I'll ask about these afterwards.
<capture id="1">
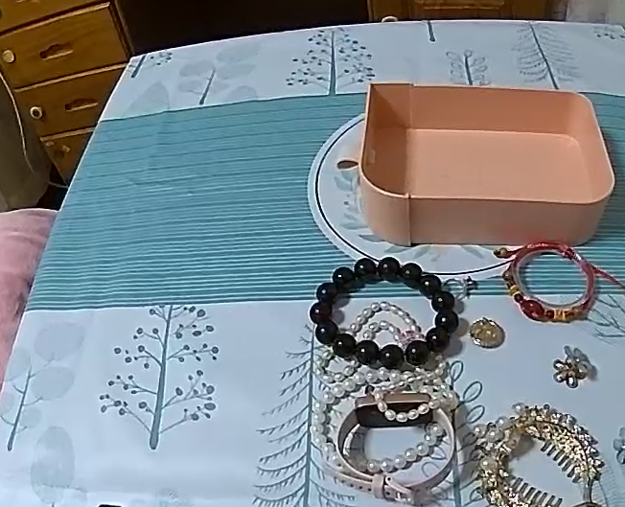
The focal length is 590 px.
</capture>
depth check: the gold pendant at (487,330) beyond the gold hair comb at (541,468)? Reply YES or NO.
YES
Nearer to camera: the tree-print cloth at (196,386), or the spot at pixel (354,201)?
The tree-print cloth at (196,386)
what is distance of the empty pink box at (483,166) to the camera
44.7 cm
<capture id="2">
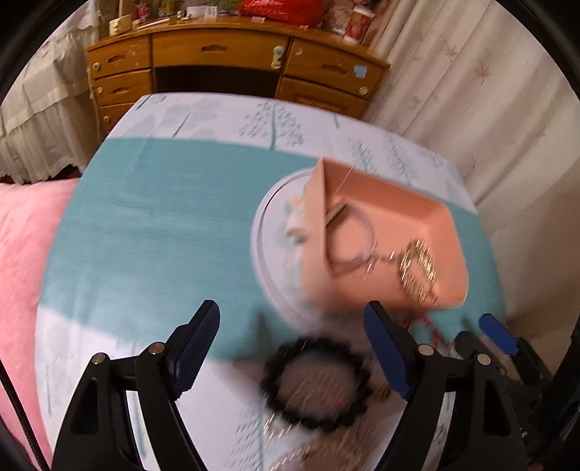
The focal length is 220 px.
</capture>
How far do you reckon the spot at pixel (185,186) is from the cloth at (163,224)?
4.8 cm
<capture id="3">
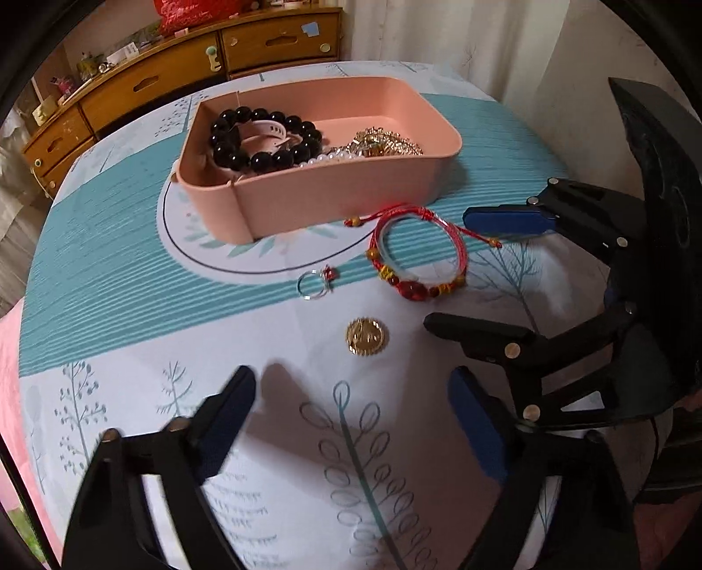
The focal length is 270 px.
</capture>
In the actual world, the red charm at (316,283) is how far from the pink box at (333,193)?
5.1 cm
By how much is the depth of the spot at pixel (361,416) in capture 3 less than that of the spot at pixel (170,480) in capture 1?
20.8 cm
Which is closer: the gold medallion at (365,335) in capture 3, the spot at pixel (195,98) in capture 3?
The gold medallion at (365,335) in capture 3
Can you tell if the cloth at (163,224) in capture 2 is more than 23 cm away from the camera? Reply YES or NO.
NO
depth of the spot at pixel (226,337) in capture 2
15.5 cm
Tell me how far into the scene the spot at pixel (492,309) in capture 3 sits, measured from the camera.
14.6 cm
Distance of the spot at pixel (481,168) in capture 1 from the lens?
44.6 cm
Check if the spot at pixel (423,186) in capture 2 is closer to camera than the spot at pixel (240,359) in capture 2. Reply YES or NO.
NO
